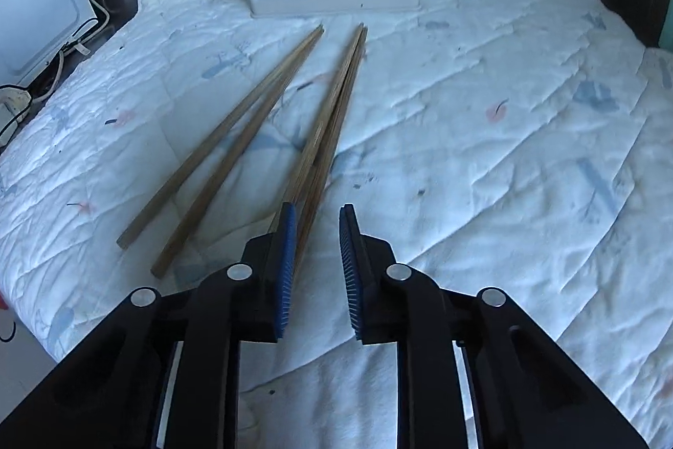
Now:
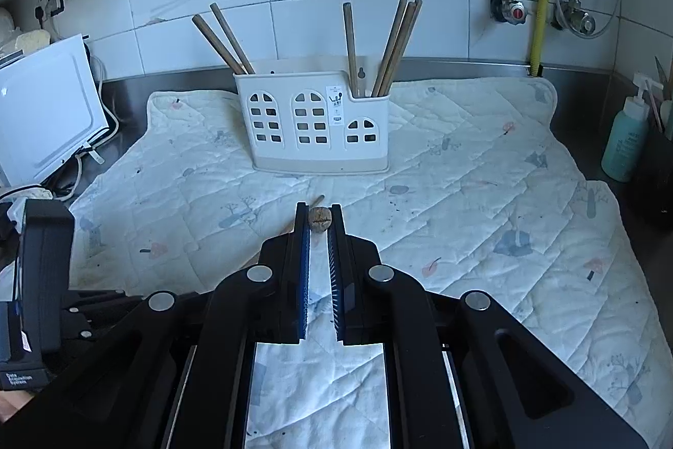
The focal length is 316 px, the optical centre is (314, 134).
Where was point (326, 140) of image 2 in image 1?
out of view
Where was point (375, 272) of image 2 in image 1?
on the gripper
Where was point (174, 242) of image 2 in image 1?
[145, 105]
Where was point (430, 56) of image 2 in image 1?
out of view
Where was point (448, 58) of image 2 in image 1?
out of view
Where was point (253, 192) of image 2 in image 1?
[249, 37]
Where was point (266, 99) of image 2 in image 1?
out of view
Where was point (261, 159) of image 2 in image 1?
[260, 2]
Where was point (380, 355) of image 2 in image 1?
[438, 243]
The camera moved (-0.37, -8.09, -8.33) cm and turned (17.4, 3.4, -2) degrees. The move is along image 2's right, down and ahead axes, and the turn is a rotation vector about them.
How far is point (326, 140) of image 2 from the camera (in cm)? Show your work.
Same point in image 1: out of view, so can't triangulate
Estimated depth ~ 40.2 cm
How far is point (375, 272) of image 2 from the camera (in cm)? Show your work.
Same point in image 1: it moves with the camera, so can't triangulate
Estimated depth ~ 7.7 cm
